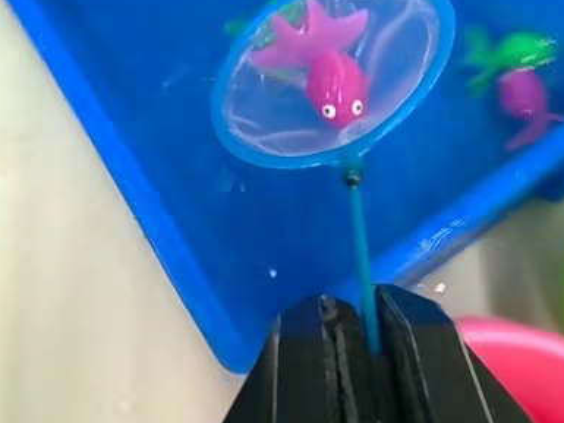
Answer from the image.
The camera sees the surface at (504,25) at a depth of 244mm.
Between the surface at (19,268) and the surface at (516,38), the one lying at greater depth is the surface at (19,268).
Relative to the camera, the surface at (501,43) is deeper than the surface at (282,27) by 54mm.
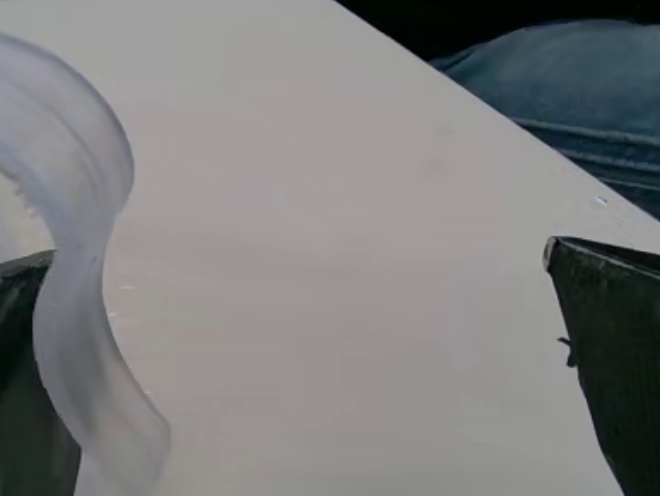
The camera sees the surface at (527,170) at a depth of 193mm.
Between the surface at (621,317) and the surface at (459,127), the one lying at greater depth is the surface at (459,127).
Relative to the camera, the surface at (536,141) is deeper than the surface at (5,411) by 145mm.
